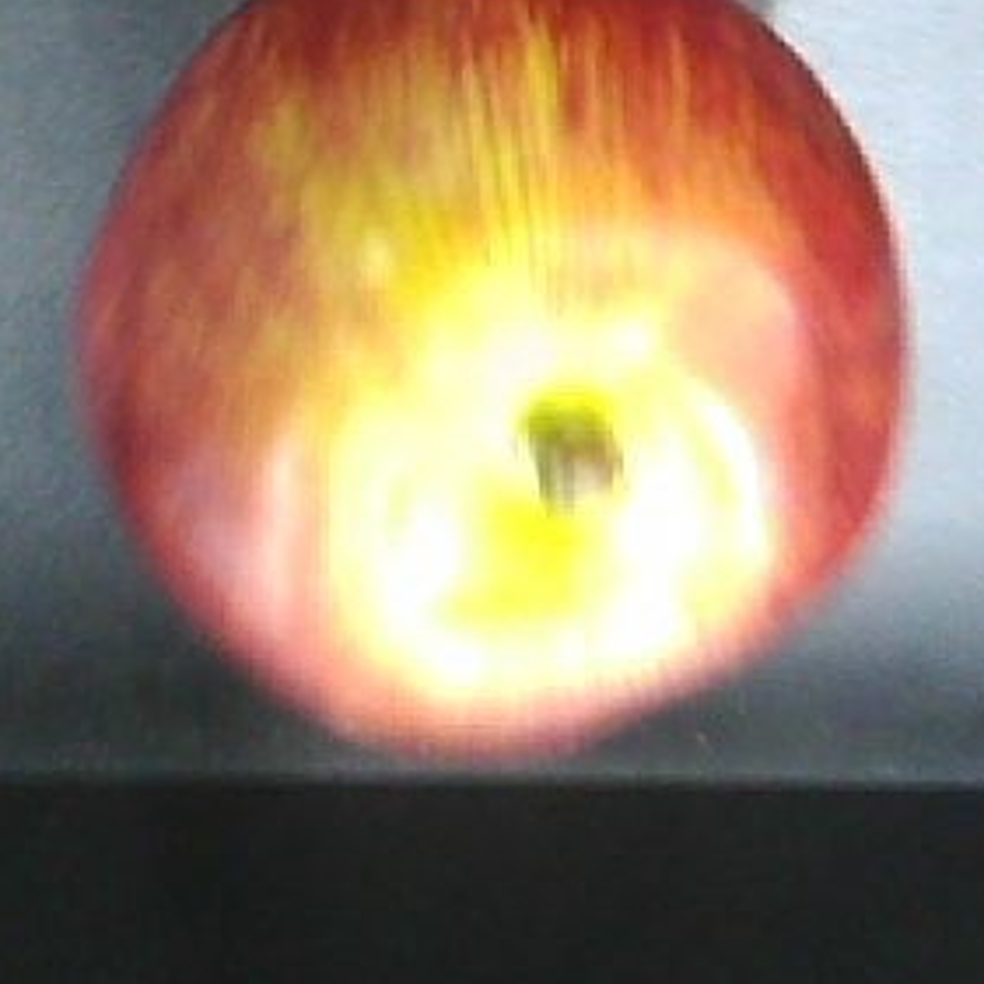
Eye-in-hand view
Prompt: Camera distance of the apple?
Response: Roughly 12.8 centimetres.

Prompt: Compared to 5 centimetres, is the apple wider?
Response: Yes

